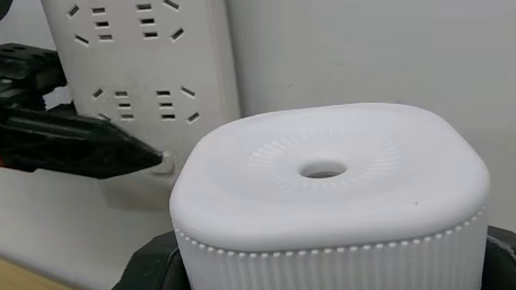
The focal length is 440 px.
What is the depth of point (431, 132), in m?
0.090
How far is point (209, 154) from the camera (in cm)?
9.3
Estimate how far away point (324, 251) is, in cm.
6.4
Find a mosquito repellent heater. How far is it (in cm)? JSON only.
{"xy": [332, 258], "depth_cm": 6.5}
